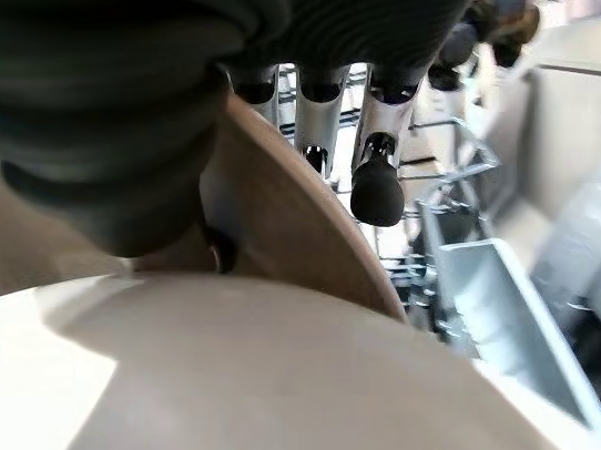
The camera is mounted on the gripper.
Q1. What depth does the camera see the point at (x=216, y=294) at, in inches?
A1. approximately 2.8 in

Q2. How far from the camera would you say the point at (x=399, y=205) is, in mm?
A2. approximately 139 mm

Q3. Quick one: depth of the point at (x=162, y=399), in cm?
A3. approximately 5.1 cm

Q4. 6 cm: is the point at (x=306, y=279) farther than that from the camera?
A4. yes

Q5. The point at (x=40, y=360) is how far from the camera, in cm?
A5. approximately 5.8 cm

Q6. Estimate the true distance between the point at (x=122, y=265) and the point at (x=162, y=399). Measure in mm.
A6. approximately 75 mm

